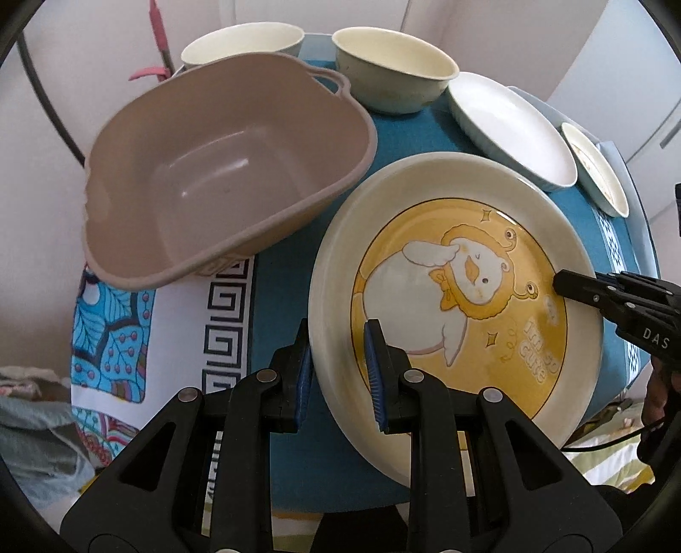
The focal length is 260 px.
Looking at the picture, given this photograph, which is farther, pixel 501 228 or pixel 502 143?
pixel 502 143

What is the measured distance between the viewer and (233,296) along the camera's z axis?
0.14 m

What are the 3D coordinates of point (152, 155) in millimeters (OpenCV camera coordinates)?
(-136, -81, 138)

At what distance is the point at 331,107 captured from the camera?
13.9cm

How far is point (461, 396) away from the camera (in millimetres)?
72

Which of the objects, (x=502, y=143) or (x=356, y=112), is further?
(x=502, y=143)

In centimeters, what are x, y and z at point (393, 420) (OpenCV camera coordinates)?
(1.4, 4.4, 6.5)

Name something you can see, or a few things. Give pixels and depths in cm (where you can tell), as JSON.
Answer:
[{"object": "plain cream bowl", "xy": [242, 43]}, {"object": "big duck plate", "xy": [450, 306], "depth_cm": 14.7}, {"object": "taupe plastic basin", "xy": [212, 178], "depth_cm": 16.3}]

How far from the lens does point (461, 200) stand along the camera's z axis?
172mm

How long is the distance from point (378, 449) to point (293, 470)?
2.26 inches

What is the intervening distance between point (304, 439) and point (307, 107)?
0.20 m

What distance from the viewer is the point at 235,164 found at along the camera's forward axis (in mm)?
169

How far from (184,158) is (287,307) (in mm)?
139

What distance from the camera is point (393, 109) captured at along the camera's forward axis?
0.21m

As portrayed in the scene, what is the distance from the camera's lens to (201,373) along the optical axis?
4.82 inches

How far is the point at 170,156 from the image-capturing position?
152 mm

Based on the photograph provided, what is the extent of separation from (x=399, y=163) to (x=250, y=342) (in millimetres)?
134
